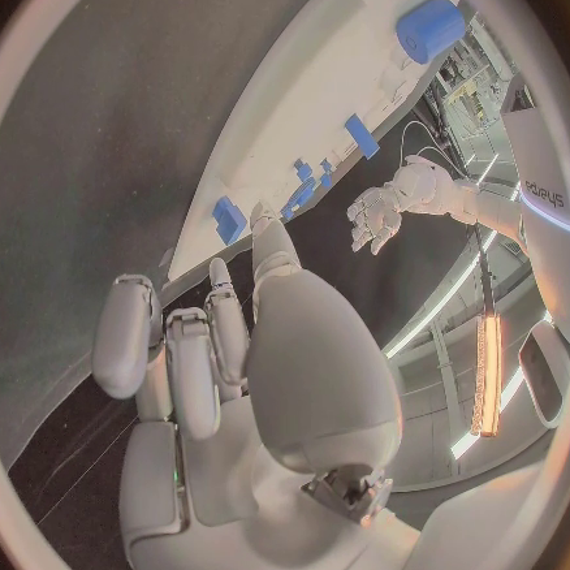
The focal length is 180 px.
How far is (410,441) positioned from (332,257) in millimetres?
2430

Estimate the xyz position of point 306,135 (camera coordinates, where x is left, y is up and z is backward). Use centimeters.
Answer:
(-1.7, 8.6, -11.0)

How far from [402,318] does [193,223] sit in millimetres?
1520

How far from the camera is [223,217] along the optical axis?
118mm

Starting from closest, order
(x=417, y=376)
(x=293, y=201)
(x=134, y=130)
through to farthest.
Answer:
(x=134, y=130) < (x=293, y=201) < (x=417, y=376)

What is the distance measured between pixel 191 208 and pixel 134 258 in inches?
1.87

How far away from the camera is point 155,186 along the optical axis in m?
0.066

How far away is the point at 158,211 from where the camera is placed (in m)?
0.081

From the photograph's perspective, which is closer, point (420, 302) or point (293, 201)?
point (293, 201)

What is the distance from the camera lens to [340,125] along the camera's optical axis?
5.28 inches

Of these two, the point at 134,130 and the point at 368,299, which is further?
the point at 368,299

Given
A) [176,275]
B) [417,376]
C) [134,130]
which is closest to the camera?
[134,130]

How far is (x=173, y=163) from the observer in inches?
2.59

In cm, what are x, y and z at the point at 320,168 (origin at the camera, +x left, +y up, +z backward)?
(-6.6, 16.7, -28.9)

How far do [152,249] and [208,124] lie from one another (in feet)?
0.262

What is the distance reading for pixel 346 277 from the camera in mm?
1173

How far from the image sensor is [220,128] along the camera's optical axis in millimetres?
72

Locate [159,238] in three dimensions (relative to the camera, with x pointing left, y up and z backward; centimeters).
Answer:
(8.5, 2.6, -10.0)

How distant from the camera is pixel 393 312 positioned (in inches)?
47.99

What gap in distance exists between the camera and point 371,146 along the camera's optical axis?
0.444ft

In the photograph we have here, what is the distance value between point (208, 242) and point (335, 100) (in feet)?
0.504

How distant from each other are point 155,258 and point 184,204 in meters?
0.045

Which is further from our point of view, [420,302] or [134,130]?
[420,302]
